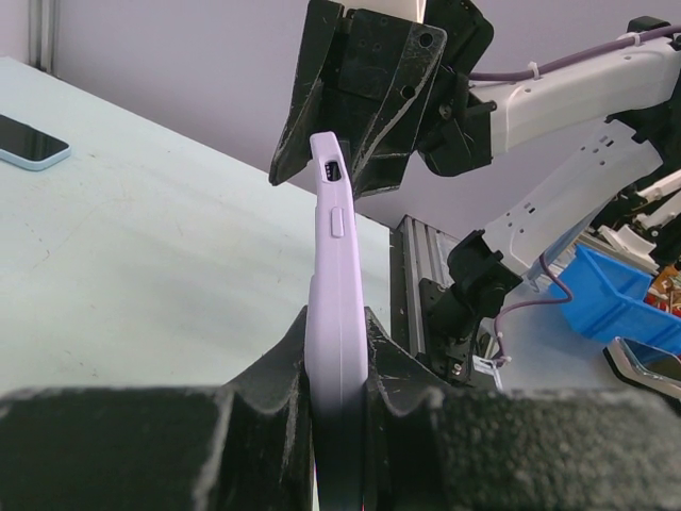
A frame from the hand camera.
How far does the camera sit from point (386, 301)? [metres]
Maybe 0.611 metres.
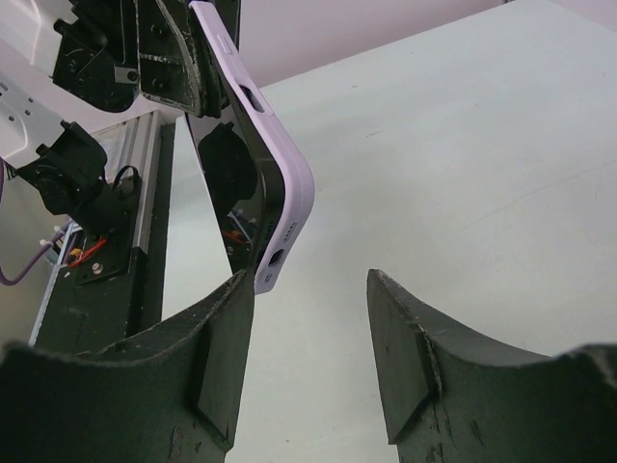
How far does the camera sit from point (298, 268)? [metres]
Maybe 0.413 metres.
